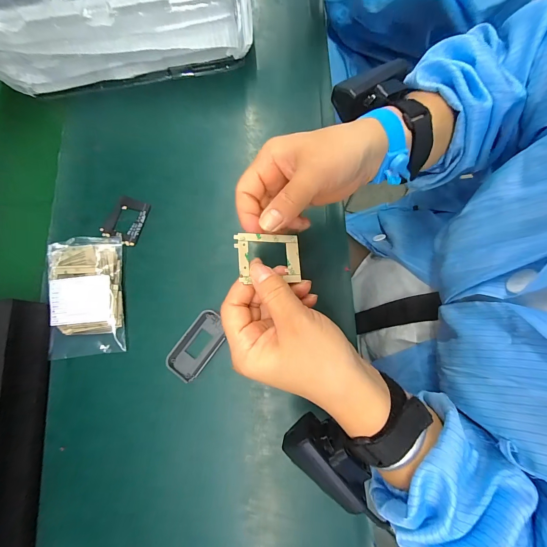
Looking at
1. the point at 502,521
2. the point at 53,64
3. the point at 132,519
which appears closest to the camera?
the point at 502,521

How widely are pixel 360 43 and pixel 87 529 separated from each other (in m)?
0.802

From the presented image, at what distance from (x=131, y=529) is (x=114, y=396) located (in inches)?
4.95

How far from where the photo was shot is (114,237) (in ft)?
1.123

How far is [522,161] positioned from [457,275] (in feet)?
0.318

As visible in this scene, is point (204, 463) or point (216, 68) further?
point (216, 68)

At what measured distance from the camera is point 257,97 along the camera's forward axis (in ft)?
1.243

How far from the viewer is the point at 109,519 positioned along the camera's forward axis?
0.285 meters

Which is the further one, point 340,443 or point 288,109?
point 288,109

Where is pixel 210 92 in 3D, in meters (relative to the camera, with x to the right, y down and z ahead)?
(-0.086, -0.246, 0.391)

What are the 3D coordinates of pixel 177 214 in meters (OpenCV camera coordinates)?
(-0.118, -0.073, 0.355)

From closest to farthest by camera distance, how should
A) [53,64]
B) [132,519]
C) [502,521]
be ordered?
[502,521] → [132,519] → [53,64]

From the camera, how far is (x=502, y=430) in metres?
0.193

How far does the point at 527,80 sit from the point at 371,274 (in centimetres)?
26.2

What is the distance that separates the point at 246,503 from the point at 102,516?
14.3 centimetres

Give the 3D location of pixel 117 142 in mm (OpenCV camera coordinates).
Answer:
(-203, -172, 376)

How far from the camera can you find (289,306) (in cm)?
19.7

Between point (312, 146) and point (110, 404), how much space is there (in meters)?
0.322

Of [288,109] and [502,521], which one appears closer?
[502,521]

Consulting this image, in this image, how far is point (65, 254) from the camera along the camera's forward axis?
326 millimetres

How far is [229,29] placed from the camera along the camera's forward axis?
34.6 cm

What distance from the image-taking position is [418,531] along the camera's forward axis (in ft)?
0.624

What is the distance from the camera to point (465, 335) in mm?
226
